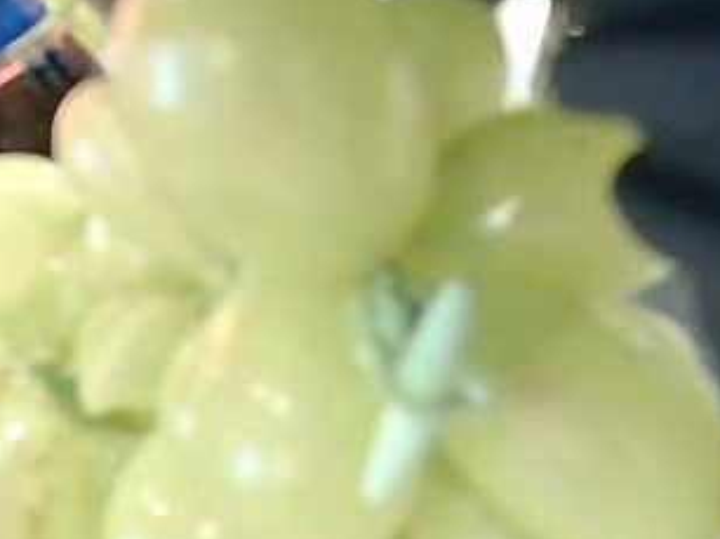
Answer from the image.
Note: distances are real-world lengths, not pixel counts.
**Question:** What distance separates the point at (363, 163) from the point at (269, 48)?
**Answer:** 1.5 cm

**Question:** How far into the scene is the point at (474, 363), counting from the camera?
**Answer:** 8.2 cm

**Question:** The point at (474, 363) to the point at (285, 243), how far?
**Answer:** 2.5 cm

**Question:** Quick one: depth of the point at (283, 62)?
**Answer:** 7.8 cm

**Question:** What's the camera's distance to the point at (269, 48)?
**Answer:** 7.8 cm

